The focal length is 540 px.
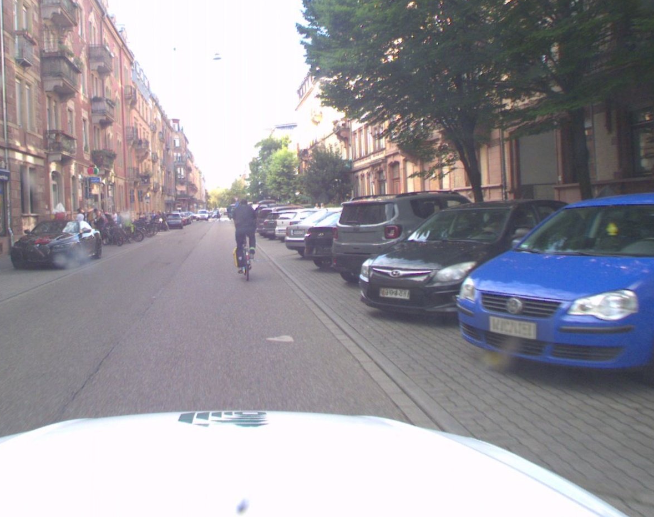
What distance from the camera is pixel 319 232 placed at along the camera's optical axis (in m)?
13.0

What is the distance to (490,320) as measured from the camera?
5123mm

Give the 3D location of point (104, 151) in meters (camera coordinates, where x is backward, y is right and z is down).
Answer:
(-32.15, -14.52, -6.74)

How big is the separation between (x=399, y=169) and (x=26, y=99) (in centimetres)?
2464

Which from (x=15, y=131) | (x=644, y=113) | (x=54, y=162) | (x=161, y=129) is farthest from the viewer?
(x=161, y=129)

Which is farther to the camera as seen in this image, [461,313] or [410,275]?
[410,275]

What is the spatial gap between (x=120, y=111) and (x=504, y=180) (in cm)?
3133

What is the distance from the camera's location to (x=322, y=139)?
62.1 meters

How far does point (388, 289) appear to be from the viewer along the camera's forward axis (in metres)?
7.42

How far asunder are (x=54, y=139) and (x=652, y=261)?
25301mm

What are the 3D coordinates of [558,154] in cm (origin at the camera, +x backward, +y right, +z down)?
(-2049, 762, -365)

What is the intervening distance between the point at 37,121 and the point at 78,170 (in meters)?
7.02

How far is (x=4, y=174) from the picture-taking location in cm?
1764

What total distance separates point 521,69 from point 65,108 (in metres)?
22.6

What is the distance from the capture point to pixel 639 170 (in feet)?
57.6

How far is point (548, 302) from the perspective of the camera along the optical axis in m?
4.87

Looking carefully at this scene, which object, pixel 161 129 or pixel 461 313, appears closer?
pixel 461 313

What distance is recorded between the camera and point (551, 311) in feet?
15.6

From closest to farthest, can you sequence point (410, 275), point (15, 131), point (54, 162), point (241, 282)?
point (410, 275) → point (241, 282) → point (15, 131) → point (54, 162)

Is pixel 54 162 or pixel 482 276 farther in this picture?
pixel 54 162

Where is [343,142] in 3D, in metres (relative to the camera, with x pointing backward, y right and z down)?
(-51.00, 1.00, -10.76)

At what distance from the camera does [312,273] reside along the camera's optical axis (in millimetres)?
12891

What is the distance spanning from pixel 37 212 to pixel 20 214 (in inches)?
85.9
